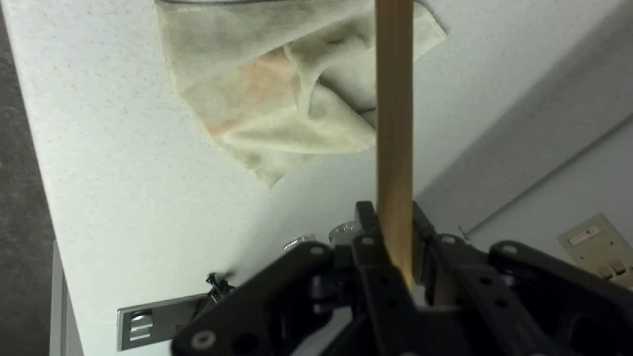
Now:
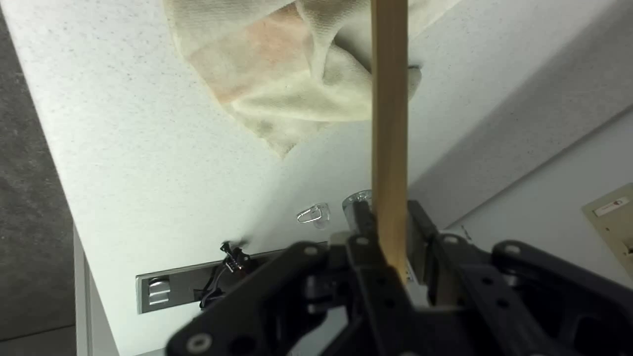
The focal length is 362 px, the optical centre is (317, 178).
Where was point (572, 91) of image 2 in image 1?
[541, 128]
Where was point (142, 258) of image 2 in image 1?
[126, 291]
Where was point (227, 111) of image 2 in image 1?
[217, 143]
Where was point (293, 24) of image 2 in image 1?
[281, 65]
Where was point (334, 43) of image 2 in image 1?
[319, 82]
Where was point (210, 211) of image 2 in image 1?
[197, 242]
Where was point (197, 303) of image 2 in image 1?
hidden
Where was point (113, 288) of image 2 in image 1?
[94, 323]
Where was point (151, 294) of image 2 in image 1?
[132, 330]
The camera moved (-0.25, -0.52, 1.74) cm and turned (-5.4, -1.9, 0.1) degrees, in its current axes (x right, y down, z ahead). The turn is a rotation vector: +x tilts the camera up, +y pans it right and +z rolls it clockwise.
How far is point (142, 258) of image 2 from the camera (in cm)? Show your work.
In image 1: (126, 291)
Lens distortion: small
Without the rotation = (126, 291) rotated by (5.4, 1.9, -0.1) degrees = (146, 253)
Shift in y = 253 − 258 = -5 px, too small to triangulate
Depth ≈ 67.2 cm
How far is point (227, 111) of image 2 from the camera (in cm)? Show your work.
In image 1: (217, 143)
Lens distortion: small
Without the rotation = (217, 143) rotated by (5.4, 1.9, -0.1) degrees = (228, 109)
Shift in y = 109 − 111 = -2 px, too small to triangulate
Depth ≈ 38.5 cm
